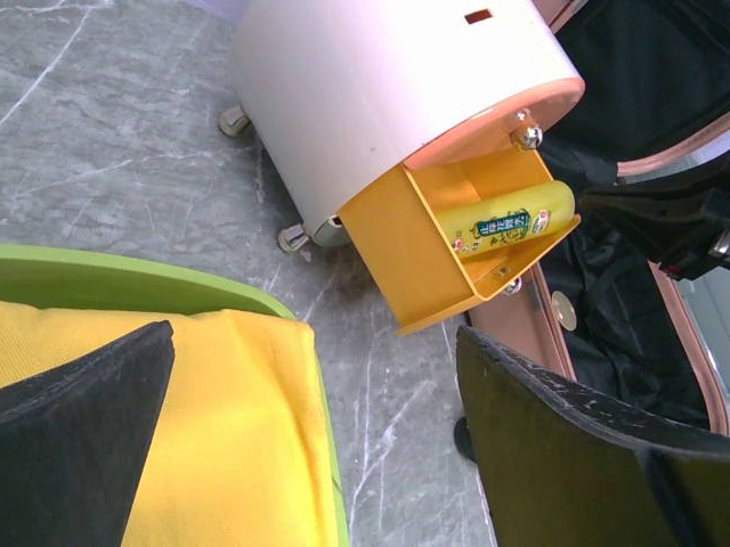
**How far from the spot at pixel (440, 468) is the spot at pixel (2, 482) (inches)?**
Roughly 18.0 in.

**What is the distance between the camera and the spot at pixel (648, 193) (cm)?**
Close to 39.2 cm.

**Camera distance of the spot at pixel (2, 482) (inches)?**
The spot at pixel (2, 482) sits about 2.7 in away.

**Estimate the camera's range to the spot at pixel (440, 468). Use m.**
Roughly 0.480 m from the viewpoint.

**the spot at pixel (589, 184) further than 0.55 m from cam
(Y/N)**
Y

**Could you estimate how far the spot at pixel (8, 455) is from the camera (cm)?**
I'd say 7.0 cm.

